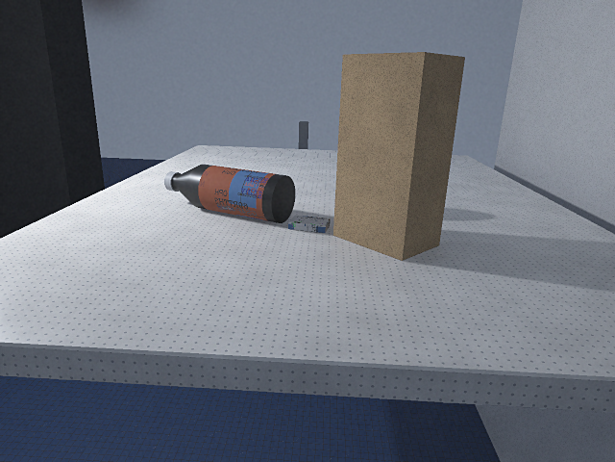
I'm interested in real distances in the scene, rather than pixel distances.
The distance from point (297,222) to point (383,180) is 14 centimetres.
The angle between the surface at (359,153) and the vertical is 0 deg.
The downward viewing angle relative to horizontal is 19 deg.
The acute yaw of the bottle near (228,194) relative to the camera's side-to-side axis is 27 deg.
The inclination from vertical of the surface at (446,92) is 0 deg.
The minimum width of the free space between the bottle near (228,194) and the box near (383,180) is 8 centimetres.
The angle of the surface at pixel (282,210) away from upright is 0 deg.
